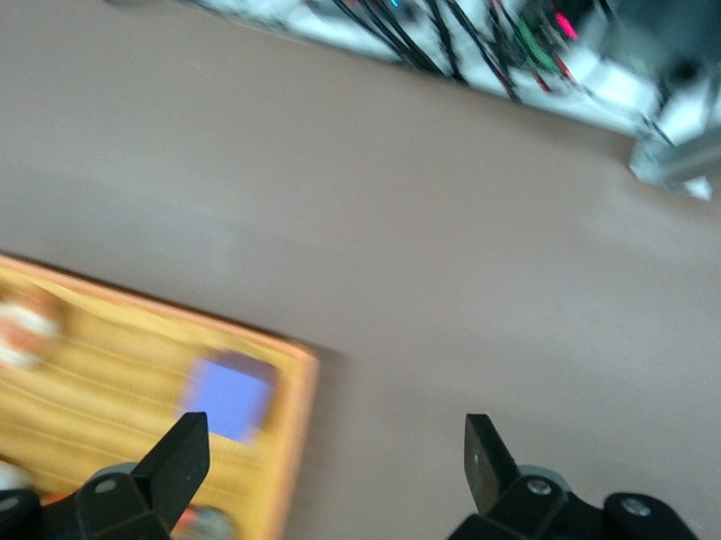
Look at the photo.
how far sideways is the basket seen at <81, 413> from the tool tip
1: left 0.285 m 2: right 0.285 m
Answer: 1
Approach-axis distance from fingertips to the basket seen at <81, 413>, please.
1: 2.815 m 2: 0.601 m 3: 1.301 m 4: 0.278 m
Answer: 4
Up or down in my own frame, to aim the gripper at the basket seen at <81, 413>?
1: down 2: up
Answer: 1
